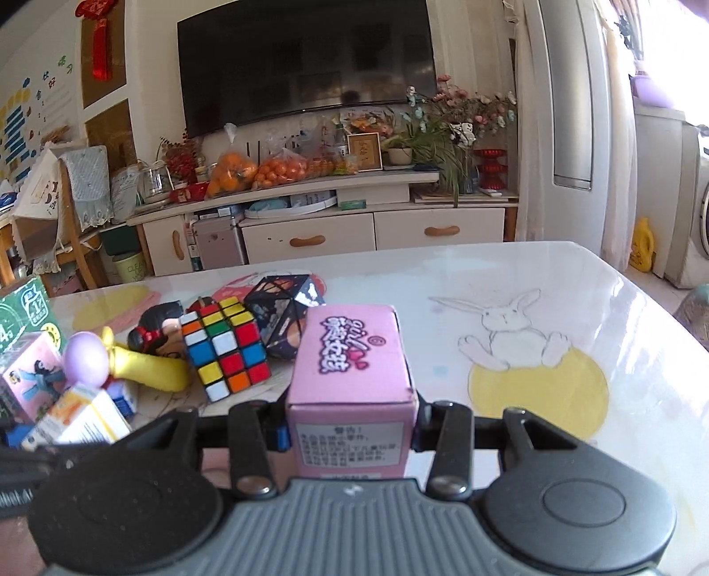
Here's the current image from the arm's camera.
Input: Work out which of the point at [119, 394] and the point at [411, 199] is closer to the camera.
Output: The point at [119, 394].
Input: distance from camera to the point at [482, 114]?
Output: About 110.7 cm.
Input: Could you check if the point at [402, 422] is closer to the camera than 19 cm?
Output: Yes.
Input: What's the distance from my viewpoint to the point at [124, 118]?
Output: About 114.8 cm.
Input: Of the point at [526, 356] and the point at [477, 66], is the latter farther from the camera?
Output: Yes.
